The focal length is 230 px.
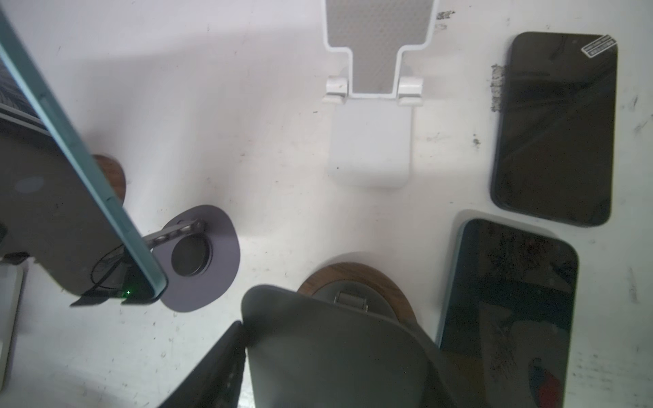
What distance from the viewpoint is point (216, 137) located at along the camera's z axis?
231 millimetres

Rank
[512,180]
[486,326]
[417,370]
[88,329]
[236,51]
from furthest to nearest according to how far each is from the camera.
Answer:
[236,51]
[88,329]
[512,180]
[486,326]
[417,370]

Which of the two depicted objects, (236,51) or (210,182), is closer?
(210,182)

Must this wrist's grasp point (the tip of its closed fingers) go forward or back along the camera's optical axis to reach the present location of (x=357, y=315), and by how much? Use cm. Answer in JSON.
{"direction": "back", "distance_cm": 2.5}

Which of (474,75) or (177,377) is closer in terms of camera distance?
(177,377)

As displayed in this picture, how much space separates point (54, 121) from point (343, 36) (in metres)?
0.145

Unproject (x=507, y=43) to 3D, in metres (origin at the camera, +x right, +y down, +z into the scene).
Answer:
(0.166, -0.133, 0.206)

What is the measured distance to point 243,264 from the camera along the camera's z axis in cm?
19.5

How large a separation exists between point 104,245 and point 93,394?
168 mm

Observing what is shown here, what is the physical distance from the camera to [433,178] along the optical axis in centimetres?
18.8

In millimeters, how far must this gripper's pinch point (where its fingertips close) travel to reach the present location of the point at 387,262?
96

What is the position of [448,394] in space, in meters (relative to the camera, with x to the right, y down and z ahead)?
(0.032, 0.047, 0.060)

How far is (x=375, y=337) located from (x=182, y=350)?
7.45 inches

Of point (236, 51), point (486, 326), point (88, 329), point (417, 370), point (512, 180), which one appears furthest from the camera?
point (236, 51)

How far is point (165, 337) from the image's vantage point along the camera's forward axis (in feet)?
0.623

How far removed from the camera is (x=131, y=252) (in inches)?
4.48

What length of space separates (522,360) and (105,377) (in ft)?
1.027

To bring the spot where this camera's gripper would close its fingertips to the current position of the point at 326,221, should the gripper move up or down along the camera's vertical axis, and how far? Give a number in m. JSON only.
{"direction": "up", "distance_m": 0.035}

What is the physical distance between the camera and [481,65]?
20.5 cm

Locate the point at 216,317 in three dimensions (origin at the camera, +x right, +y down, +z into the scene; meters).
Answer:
(-0.088, 0.089, 0.188)

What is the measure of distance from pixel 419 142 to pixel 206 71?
0.238 m

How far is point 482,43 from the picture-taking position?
21.0 cm

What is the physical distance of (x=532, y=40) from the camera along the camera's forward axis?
7.61 inches

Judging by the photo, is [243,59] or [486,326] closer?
[486,326]

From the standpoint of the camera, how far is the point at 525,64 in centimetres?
19.0

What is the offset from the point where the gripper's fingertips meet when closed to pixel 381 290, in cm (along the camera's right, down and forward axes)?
(4.0, 0.8, 6.6)

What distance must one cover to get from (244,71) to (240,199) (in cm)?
13.5
